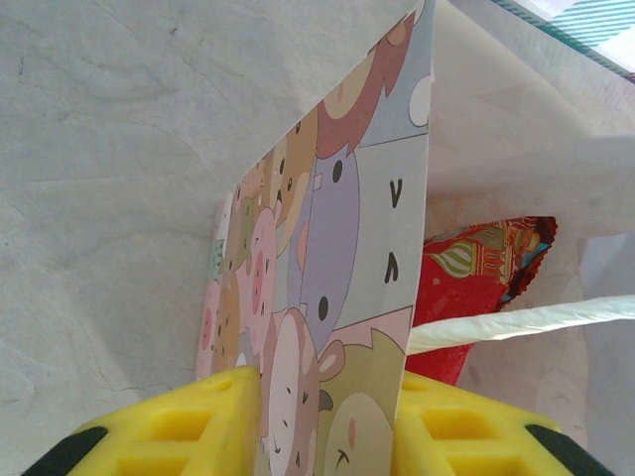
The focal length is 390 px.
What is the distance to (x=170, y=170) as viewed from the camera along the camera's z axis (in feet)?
1.02

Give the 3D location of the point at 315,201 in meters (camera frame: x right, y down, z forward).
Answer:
(0.001, -0.010, 0.105)

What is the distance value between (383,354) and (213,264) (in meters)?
0.24

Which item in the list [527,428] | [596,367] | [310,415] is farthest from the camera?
[596,367]

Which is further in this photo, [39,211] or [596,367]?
[39,211]

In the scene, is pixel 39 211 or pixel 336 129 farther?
pixel 39 211

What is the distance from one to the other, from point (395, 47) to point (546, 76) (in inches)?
20.82

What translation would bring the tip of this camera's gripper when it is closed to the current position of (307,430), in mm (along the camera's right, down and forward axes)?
(-2, 11, 0)

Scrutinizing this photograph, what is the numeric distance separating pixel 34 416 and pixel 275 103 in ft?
0.99

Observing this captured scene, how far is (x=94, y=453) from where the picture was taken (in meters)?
0.06

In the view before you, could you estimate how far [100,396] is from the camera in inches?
11.06

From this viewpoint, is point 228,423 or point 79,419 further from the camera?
point 79,419

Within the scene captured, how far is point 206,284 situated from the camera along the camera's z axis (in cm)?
30.9

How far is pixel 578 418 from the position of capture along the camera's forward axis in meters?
0.16

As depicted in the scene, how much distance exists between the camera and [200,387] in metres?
0.08

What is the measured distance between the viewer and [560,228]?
171mm

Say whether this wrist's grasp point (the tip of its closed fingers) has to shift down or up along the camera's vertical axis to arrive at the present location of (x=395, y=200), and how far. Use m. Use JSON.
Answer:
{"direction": "up", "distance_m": 0.042}

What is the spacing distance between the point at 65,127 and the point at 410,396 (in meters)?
0.31

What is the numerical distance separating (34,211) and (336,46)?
29.7cm

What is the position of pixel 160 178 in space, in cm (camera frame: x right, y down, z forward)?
(-12.0, -4.8, 30.8)

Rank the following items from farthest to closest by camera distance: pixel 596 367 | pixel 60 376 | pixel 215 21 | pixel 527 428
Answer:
pixel 215 21
pixel 60 376
pixel 596 367
pixel 527 428

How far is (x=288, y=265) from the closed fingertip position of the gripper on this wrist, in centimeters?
3.9

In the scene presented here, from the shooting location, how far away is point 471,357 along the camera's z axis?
0.699 feet

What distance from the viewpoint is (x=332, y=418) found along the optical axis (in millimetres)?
81

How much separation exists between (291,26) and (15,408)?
0.38 m

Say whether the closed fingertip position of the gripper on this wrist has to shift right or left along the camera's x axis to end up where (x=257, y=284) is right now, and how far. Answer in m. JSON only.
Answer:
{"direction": "left", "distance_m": 0.022}

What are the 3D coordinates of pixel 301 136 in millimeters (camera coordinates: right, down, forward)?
(-3, -33, 124)
